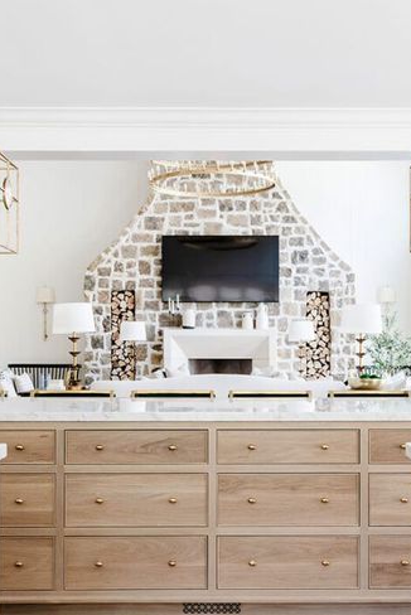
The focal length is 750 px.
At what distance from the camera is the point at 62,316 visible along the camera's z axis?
6449 millimetres

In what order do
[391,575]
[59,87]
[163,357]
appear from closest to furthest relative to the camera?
[391,575] < [59,87] < [163,357]

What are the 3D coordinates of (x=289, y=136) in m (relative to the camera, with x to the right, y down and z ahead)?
(0.52, -1.05, 4.68)

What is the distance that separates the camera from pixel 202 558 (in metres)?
3.27

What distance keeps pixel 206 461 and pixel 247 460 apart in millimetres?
185

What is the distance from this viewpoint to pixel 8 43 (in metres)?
3.65

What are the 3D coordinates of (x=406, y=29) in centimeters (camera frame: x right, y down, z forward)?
(91, -125, 345)

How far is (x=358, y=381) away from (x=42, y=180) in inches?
299

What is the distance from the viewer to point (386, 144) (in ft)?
15.4

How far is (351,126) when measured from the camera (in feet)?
15.3

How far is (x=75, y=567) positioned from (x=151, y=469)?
0.55 meters

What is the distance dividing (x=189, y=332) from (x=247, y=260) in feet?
4.37

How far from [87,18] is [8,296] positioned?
810 centimetres

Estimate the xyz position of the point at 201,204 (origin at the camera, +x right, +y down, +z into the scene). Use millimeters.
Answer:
(-63, -1481, 10965)

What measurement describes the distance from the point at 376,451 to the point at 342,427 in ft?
0.62

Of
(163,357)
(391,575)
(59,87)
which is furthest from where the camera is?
(163,357)

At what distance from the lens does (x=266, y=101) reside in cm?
445

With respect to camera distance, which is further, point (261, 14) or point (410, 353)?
point (410, 353)

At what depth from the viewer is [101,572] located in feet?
10.7

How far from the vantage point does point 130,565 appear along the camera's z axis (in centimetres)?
327

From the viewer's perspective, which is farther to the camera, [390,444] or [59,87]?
[59,87]

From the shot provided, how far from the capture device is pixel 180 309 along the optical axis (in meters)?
10.8

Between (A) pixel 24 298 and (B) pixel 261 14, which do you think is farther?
(A) pixel 24 298
